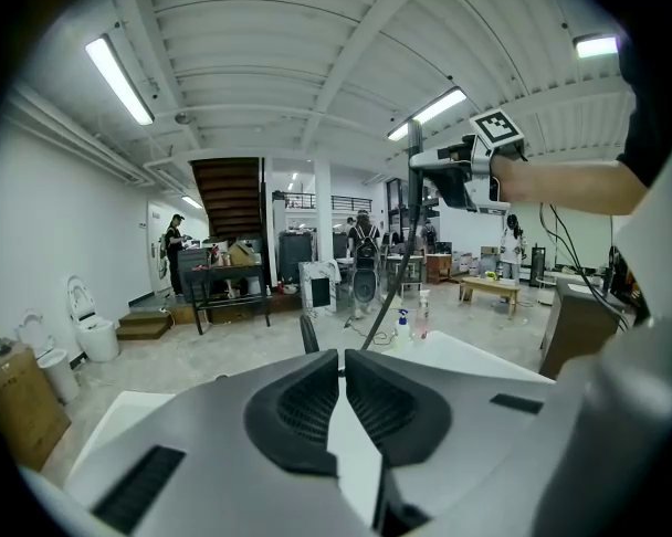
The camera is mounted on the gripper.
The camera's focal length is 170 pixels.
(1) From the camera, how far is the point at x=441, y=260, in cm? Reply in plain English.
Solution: The range from the camera to the point at x=441, y=260 is 382.7 cm.
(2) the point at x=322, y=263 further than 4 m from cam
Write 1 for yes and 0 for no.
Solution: 0
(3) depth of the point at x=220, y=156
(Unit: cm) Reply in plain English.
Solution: The camera is separated from the point at x=220, y=156 by 205.6 cm.
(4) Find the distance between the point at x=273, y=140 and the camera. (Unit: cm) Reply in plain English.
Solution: The depth of the point at x=273, y=140 is 218.2 cm.
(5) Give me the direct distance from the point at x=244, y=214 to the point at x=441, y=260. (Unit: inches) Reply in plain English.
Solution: distance from the point at x=244, y=214 to the point at x=441, y=260 is roughly 194.2 in
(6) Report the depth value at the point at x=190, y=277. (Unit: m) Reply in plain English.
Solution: The range from the camera to the point at x=190, y=277 is 1.616 m.
